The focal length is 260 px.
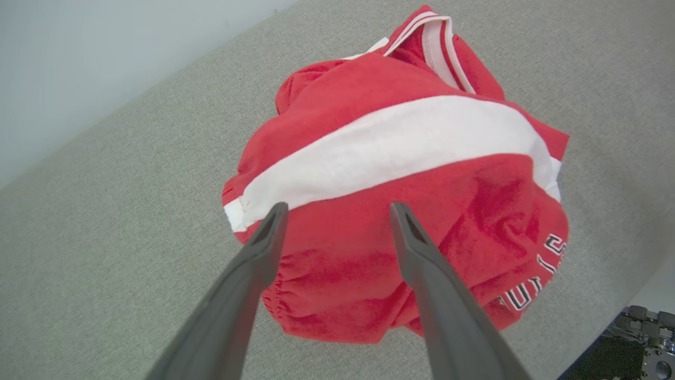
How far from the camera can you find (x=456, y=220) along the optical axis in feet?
0.379

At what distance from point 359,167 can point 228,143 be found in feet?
0.592

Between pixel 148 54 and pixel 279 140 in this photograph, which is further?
pixel 148 54

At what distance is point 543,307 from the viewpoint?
19.1cm

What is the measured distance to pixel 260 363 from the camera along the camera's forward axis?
7.22 inches

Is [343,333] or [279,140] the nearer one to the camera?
[279,140]

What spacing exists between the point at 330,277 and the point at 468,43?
0.272 meters

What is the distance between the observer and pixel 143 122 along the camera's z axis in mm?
279

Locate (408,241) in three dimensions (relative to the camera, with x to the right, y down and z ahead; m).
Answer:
(0.022, 0.018, 0.080)

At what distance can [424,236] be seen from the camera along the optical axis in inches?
3.22

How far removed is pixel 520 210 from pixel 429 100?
0.205 ft

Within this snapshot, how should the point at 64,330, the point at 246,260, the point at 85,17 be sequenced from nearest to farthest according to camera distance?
the point at 246,260
the point at 64,330
the point at 85,17

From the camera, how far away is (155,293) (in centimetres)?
20.5

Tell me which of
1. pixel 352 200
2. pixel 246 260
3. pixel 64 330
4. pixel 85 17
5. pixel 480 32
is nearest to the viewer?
pixel 246 260

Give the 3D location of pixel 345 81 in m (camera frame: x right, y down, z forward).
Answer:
(0.005, -0.052, 0.130)

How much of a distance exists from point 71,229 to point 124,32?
28.7 cm

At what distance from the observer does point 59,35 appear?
310 millimetres

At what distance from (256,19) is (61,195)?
1.266 feet

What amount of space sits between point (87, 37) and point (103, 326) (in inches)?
14.73

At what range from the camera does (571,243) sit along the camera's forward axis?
20.1 centimetres

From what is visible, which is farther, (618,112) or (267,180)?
(618,112)

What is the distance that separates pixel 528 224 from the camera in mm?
113

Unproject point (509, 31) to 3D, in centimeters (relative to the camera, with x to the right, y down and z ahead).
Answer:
(18.3, -16.2, 26.4)
